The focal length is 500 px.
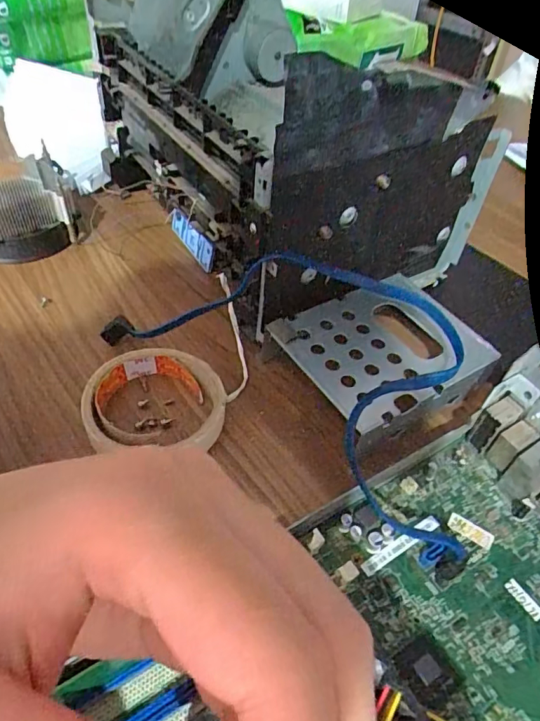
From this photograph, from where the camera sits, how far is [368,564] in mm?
269

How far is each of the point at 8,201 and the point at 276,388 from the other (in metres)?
0.272

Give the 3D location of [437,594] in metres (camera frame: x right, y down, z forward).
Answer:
(0.088, 0.123, 0.261)

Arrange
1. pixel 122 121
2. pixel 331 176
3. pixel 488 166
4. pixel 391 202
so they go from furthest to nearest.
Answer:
pixel 122 121, pixel 488 166, pixel 391 202, pixel 331 176

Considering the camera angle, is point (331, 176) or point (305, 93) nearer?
point (305, 93)

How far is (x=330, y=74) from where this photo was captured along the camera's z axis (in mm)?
270

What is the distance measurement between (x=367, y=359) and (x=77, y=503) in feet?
0.876

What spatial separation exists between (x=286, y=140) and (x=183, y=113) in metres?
0.129

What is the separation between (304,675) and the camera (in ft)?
0.239

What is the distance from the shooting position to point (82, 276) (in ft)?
1.376

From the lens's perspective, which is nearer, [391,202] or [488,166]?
[391,202]

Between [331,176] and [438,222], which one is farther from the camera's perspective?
[438,222]

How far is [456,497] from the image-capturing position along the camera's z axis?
0.301m

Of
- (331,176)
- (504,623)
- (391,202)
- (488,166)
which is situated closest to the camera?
(504,623)

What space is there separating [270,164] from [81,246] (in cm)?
24.4

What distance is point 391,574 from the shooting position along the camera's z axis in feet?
0.874

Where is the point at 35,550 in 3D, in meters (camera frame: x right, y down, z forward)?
(-0.041, 0.033, 0.086)

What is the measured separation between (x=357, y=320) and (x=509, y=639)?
20.8 cm

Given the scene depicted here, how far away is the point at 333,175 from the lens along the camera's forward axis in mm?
310

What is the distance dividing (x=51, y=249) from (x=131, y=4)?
0.233m

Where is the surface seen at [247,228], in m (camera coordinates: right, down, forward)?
(-0.014, -0.084, 0.317)

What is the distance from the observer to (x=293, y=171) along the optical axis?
0.940 feet

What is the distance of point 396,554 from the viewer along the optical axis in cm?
27.4
